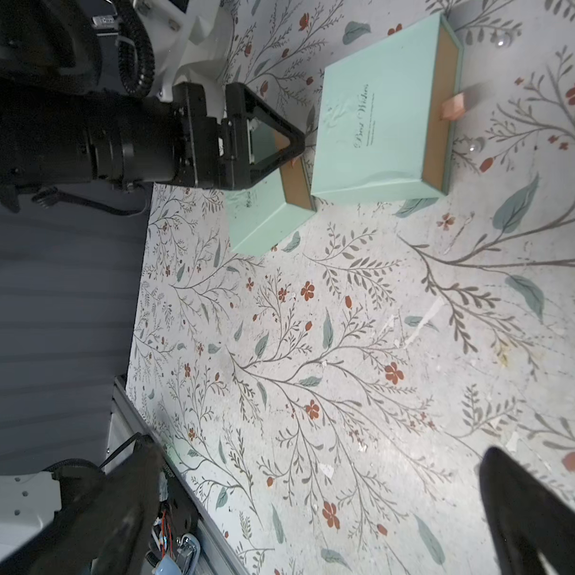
Question for the scene: gripper goes 20cm ahead in its facing direction — is the earrings seen at <473, 145> still beyond it? True or false? False
Is the earrings seen at <473, 145> left or right of the gripper, and by how much? Use centimeters. Reply in plain English. 8.9cm right, approximately.
